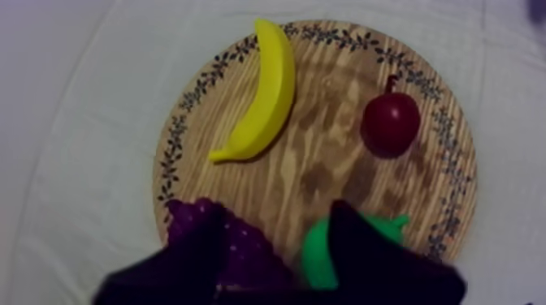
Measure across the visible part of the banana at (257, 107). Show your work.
Actual size ≈ 14.2 cm
Opposite edges: (240, 159), (284, 32)
Size in the image = √((284 − 240)² + (159 − 32)²) = 134 px
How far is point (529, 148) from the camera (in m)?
0.233
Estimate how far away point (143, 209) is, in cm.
34.9
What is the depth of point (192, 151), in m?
0.341
